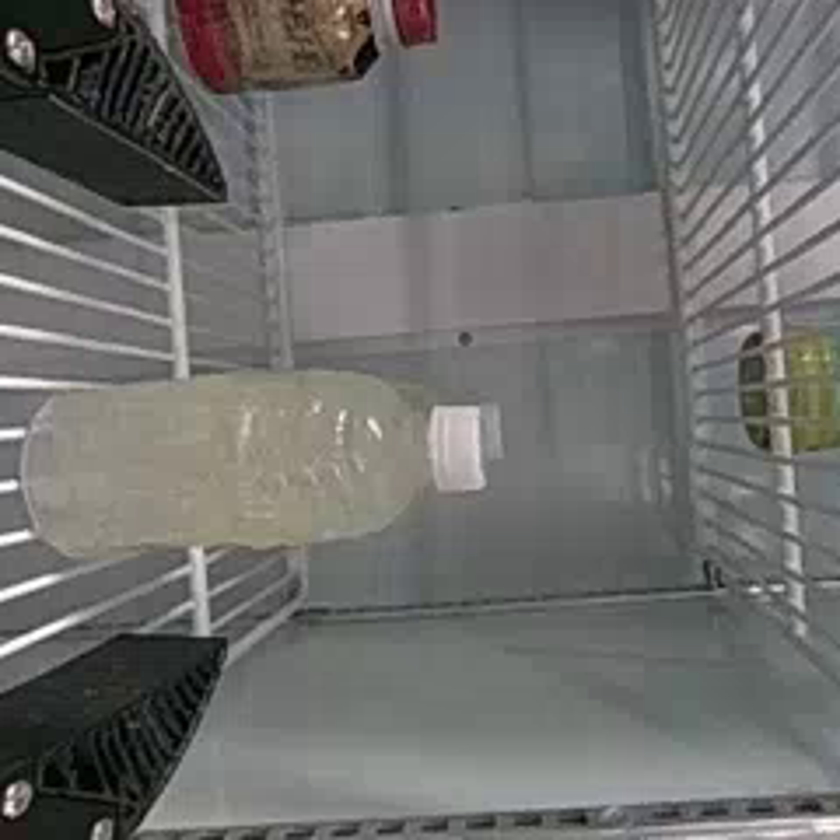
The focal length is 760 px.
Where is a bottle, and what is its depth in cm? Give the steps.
Position in the image: (257, 460)
Opposite edges: (22, 475), (497, 444)
Apparent size = sqrt((497 - 22)**2 + (475 - 444)**2) = 476 px
Actual size ~ 15.8 cm
Depth = focal length * actual size / apparent size = 760 * 15.8 / 476 = 25.2 cm
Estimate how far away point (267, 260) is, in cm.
52.7
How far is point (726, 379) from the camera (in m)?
0.526
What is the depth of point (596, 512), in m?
0.540
